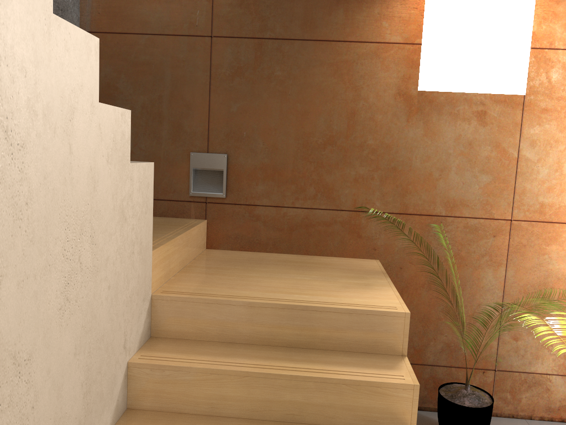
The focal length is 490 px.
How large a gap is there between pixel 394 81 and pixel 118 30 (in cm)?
165

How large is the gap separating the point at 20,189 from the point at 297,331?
123 cm

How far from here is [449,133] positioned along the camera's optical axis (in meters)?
2.83

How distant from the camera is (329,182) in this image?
2.91 m

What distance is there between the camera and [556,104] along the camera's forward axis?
2770 mm

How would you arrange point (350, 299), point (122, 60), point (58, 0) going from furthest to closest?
1. point (122, 60)
2. point (58, 0)
3. point (350, 299)

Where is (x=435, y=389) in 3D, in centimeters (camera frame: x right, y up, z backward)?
(94, -109, -300)

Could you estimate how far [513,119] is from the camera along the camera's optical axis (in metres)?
2.79

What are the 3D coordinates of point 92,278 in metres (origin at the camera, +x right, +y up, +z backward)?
(-0.57, -0.20, -1.46)

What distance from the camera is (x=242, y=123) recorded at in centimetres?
290

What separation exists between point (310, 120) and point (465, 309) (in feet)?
4.78

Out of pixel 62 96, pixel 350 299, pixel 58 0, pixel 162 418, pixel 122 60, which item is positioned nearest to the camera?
pixel 62 96

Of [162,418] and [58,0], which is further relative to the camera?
[58,0]

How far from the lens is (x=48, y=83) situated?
1.16 meters

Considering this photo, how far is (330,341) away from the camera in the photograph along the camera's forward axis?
6.50 feet

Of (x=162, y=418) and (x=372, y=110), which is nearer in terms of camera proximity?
(x=162, y=418)

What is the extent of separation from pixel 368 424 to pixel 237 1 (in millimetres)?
2311

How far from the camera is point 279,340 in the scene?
6.55 ft

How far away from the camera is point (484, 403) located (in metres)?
2.60

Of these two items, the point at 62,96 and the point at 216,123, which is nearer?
the point at 62,96

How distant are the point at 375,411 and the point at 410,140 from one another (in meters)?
1.63

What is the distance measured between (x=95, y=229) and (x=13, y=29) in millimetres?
615

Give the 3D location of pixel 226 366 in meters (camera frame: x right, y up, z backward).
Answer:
(-0.21, -0.56, -1.79)
